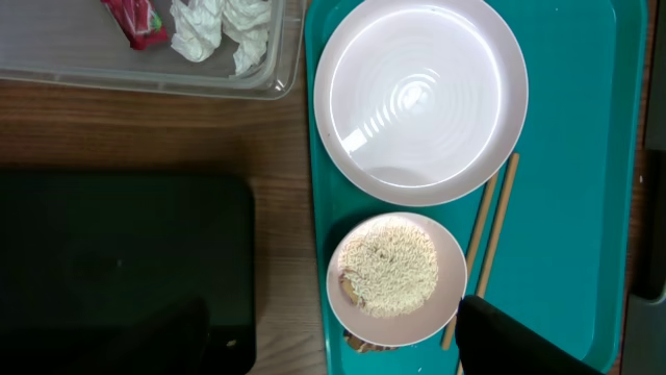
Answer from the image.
Q: If the red wrapper were moved to the other side of the rice, which way would it travel in the picture, right or left?
(A) left
(B) right
A: B
Q: If the rice slid into the red wrapper, which way would the red wrapper get knocked from the camera's view, left or right?
(A) right
(B) left
A: B
